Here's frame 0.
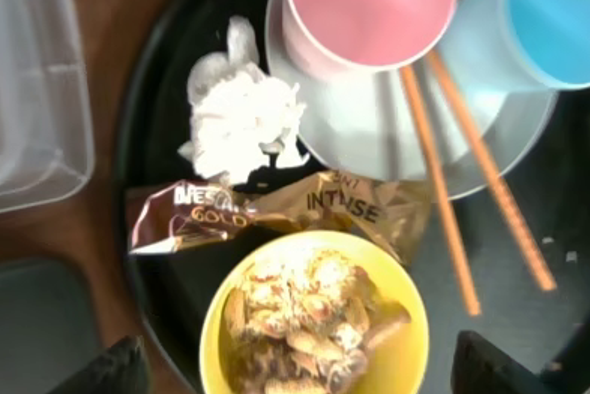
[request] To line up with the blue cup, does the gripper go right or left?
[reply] right
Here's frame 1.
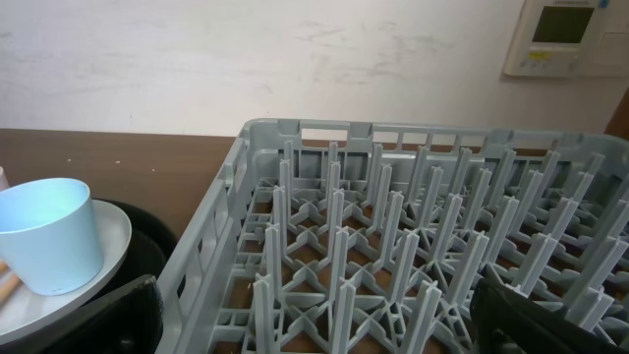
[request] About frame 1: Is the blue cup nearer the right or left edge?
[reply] left
